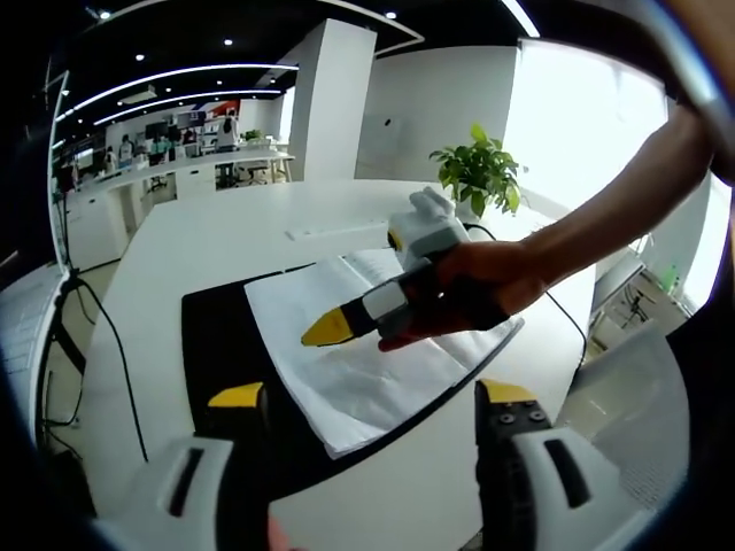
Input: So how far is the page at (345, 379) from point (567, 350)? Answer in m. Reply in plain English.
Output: Straight line: 0.382 m.
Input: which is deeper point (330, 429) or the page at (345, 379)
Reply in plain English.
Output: the page at (345, 379)
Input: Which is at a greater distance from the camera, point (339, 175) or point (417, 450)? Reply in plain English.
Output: Point (339, 175).
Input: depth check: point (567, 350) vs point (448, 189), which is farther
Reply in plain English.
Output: Point (448, 189) sits farther back.
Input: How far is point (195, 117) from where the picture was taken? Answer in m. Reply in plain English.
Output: Around 2.962 m.
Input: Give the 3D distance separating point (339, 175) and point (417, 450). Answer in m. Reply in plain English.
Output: I'd say 3.156 m.
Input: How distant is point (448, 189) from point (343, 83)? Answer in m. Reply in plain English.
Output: Roughly 2.067 m in a straight line.
